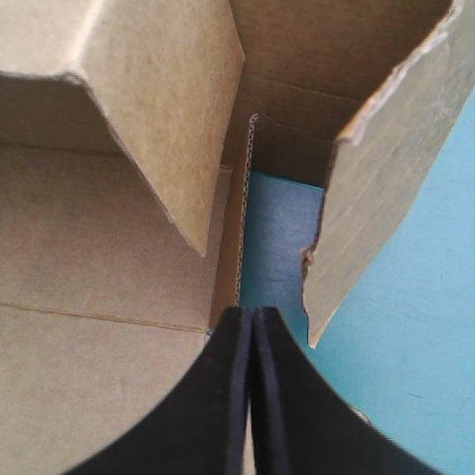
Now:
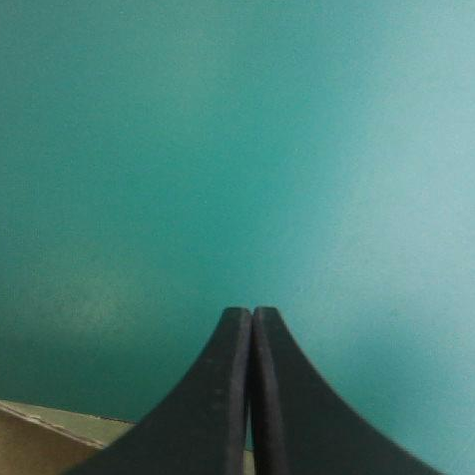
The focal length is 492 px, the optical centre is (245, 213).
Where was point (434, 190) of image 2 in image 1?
out of view
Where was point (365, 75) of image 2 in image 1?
out of view
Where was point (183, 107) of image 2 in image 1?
out of view
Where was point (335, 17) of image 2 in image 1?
out of view
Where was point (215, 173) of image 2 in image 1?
out of view
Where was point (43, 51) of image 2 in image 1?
out of view
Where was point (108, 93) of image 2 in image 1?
out of view
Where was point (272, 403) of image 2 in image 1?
on the gripper
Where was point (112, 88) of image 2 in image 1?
out of view
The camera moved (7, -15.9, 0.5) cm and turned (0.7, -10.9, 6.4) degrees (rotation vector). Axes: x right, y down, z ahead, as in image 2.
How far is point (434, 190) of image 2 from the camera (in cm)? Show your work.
In image 1: out of view, so can't triangulate
Depth by eye ≈ 27.5 cm
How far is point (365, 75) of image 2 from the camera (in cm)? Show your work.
In image 1: out of view, so can't triangulate
Depth by eye ≈ 29.8 cm
